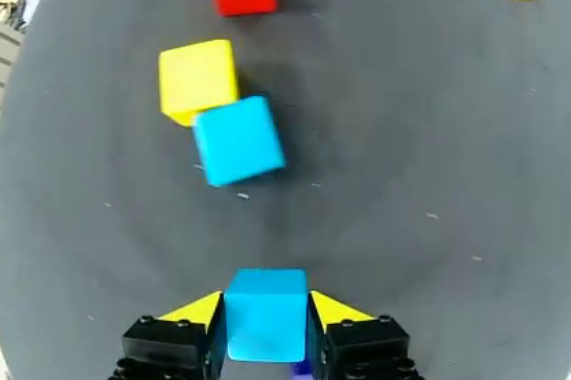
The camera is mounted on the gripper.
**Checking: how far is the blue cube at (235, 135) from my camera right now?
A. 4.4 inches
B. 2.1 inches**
A

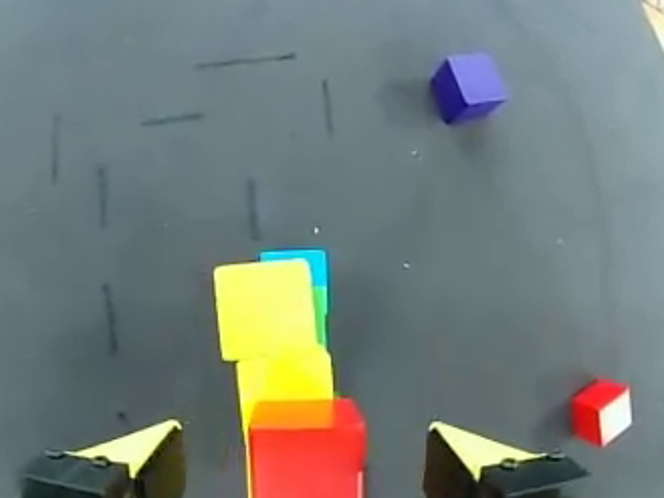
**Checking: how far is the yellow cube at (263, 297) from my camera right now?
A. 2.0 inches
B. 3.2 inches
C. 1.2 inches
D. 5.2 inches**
D

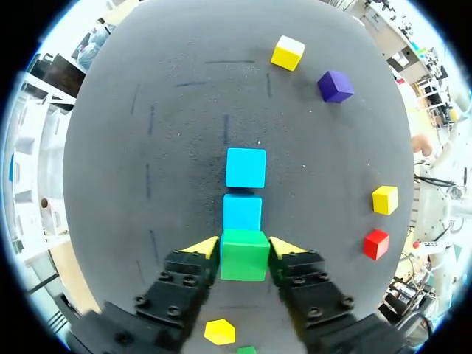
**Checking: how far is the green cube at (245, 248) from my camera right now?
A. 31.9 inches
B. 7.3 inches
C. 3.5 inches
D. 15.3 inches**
C

